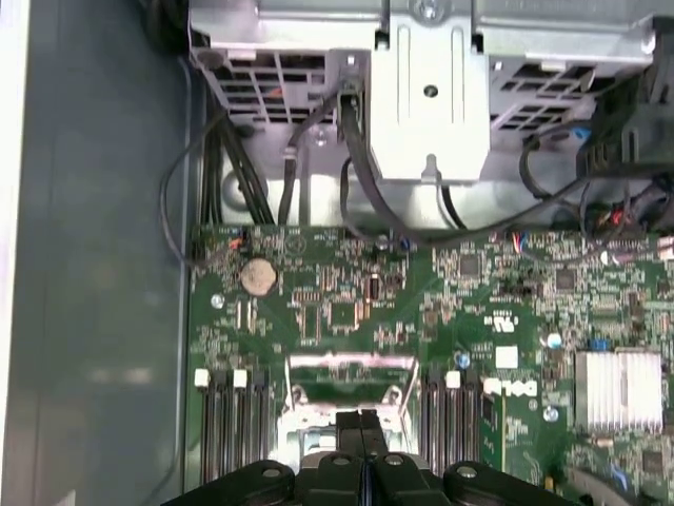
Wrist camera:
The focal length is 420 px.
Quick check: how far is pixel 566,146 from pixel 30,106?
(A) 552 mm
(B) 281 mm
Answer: B
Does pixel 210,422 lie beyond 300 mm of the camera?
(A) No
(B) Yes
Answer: A
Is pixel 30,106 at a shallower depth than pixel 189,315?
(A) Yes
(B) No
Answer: A
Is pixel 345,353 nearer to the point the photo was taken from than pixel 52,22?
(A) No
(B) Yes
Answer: A
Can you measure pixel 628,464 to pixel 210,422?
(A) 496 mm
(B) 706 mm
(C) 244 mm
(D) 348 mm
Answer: C
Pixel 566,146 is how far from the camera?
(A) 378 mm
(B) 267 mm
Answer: B
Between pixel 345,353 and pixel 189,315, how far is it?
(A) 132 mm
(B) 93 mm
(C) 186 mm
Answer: B
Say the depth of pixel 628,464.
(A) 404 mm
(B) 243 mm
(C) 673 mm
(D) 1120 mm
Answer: B
